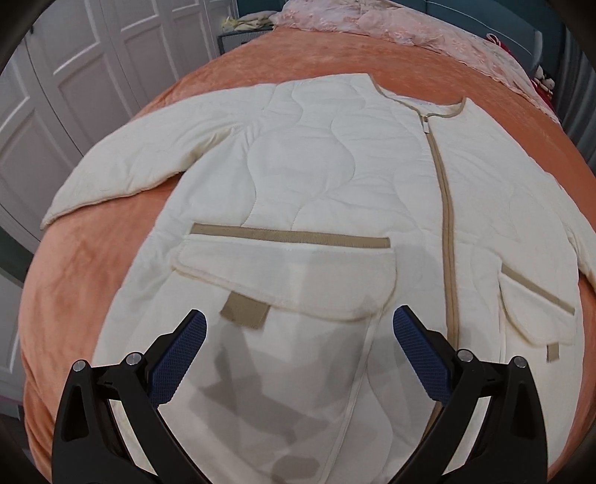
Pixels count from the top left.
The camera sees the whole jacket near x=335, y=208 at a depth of 18.0 cm.
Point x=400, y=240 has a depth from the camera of 16.3 cm.
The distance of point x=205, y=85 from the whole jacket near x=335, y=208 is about 43.6 cm.
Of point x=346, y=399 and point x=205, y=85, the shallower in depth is point x=346, y=399.
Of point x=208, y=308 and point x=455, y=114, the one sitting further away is point x=455, y=114.
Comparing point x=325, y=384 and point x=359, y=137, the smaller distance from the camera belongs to point x=325, y=384.
